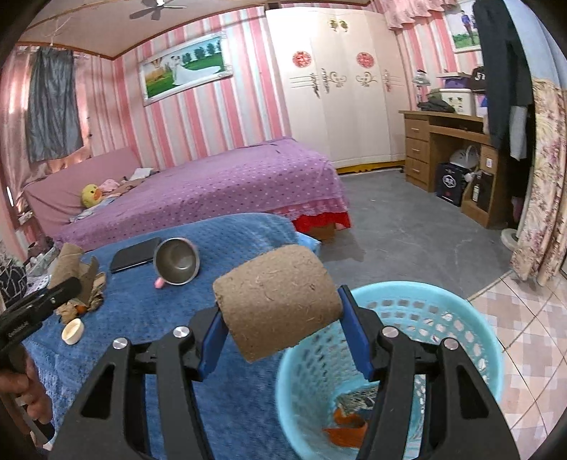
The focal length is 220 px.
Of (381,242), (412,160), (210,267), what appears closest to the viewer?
(210,267)

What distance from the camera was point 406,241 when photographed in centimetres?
111.3

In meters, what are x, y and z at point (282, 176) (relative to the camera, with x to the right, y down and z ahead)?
(-0.007, -0.250, 1.007)

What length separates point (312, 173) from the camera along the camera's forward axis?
100.5 cm

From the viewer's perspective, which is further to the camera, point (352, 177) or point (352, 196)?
point (352, 177)

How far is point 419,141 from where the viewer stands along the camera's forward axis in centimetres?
157.1

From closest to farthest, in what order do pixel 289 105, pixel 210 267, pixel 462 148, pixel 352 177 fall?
pixel 210 267 < pixel 462 148 < pixel 289 105 < pixel 352 177

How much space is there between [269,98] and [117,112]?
225.0cm

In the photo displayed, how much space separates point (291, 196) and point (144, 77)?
9.771 feet

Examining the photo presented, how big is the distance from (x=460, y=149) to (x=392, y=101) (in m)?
1.153

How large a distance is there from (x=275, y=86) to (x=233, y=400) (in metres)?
3.031

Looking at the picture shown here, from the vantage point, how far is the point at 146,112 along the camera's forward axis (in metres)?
2.316

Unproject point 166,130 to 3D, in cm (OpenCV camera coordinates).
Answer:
(-160.3, -136.6, 249.5)

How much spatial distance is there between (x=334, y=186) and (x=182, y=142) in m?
2.480

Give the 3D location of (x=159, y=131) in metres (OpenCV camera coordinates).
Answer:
(-1.723, -1.370, 2.479)

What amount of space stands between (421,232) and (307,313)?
1352 mm

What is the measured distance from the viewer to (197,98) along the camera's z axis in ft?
7.766

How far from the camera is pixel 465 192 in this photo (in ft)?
3.931

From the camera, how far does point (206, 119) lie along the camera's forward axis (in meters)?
2.519

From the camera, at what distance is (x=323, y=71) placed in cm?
187.9

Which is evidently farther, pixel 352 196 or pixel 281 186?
pixel 352 196

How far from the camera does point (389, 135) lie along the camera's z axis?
222.5cm

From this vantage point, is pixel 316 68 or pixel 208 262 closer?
pixel 208 262
